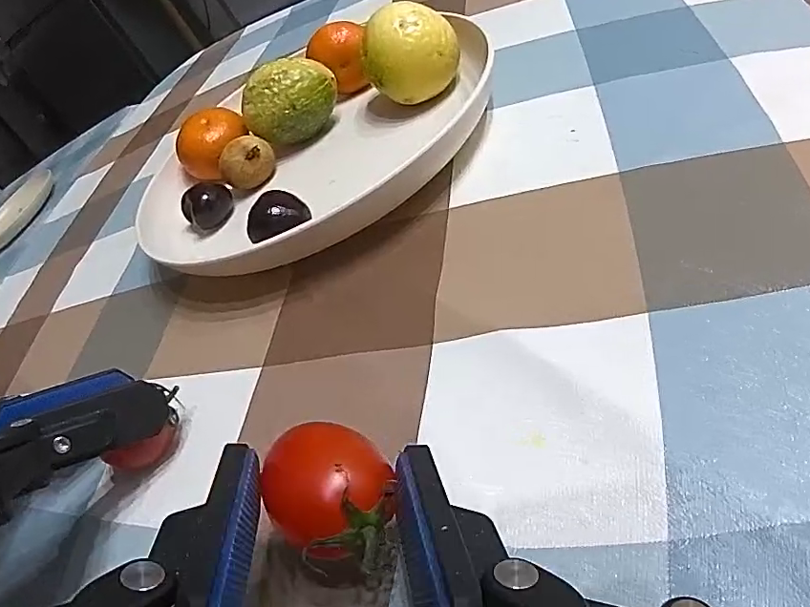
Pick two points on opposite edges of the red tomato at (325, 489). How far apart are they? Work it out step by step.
Real span ≈ 2.8 cm
Edge pixels: (317, 556), (333, 424)
Span in pixels = √((333 − 317)² + (556 − 424)²) = 133 px
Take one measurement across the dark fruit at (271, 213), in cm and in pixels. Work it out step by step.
Real span ≈ 2.4 cm
Edge pixels: (247, 224), (301, 201)
Span in pixels = √((301 − 247)² + (224 − 201)²) = 59 px
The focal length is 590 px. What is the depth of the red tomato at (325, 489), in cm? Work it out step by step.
Depth = focal length × real span / span in pixels = 590 × 2.8 / 133 = 12.4 cm
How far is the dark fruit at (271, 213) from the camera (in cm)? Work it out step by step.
Depth = focal length × real span / span in pixels = 590 × 2.4 / 59 = 24.0 cm
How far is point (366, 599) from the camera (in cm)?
13.4
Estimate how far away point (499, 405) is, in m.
0.152
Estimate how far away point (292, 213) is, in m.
0.231
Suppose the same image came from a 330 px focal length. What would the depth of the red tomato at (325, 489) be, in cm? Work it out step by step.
Depth = focal length × real span / span in pixels = 330 × 2.8 / 133 = 6.9 cm
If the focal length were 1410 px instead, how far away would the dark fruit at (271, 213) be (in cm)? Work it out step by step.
Depth = focal length × real span / span in pixels = 1410 × 2.4 / 59 = 57.4 cm
